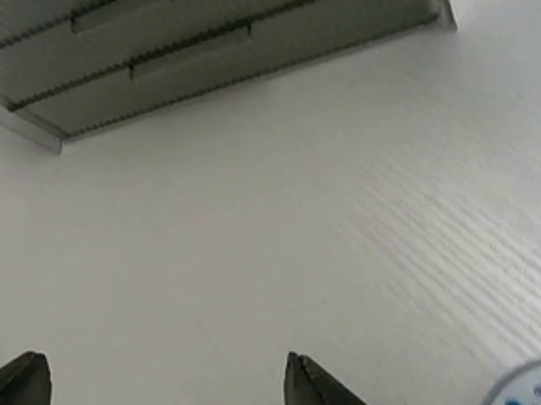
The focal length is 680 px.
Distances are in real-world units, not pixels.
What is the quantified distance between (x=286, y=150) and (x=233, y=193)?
0.123 feet

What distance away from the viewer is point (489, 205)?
1.110ft

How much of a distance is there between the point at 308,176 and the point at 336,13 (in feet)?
0.271

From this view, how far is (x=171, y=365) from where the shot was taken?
1.226ft

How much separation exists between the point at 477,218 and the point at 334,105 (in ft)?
0.322

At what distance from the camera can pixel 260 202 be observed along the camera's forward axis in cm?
38.2

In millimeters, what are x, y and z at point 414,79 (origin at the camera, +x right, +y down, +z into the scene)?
(73, -62, 370)

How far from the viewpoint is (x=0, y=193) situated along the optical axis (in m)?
0.456

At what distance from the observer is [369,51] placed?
1.260ft

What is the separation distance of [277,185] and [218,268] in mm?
56

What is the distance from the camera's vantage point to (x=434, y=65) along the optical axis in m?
0.368

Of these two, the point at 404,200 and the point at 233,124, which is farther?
the point at 233,124

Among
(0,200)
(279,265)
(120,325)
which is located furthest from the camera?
(0,200)

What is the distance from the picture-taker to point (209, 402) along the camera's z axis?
36.0cm

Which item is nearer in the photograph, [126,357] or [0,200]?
[126,357]

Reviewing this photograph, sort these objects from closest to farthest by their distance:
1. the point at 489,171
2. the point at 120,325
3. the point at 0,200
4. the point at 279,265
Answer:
the point at 489,171
the point at 279,265
the point at 120,325
the point at 0,200

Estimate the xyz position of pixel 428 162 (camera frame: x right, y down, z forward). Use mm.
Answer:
(78, -19, 355)

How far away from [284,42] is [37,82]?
5.29 inches

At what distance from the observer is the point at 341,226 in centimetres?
36.2

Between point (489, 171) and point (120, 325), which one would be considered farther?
point (120, 325)

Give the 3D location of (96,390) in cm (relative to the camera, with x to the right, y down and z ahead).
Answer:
(-10.3, 11.1, 38.7)

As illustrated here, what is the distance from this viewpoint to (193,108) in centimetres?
41.5

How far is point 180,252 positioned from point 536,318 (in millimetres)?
189
